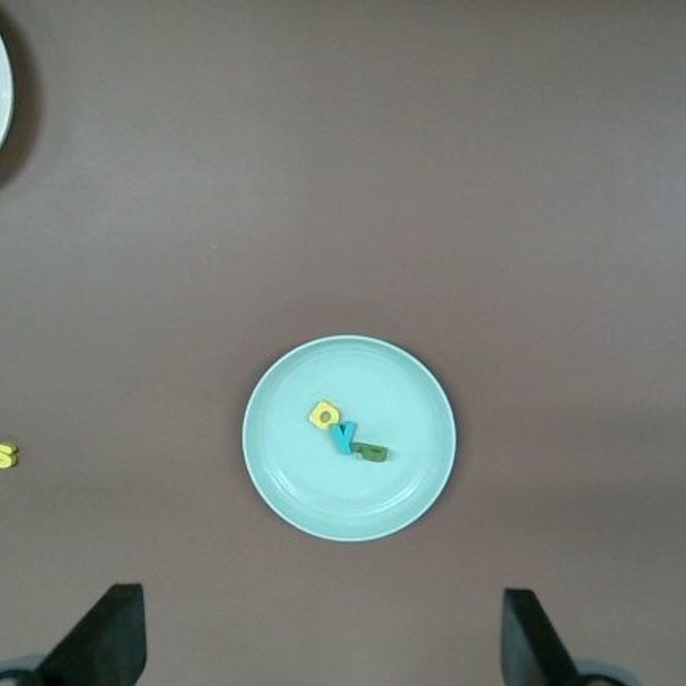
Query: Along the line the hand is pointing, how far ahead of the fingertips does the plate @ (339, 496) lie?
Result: 16.8 inches
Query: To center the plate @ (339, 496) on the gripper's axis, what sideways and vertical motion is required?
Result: left 0.6 inches, down 4.1 inches
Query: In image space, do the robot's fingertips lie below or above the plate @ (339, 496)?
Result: below
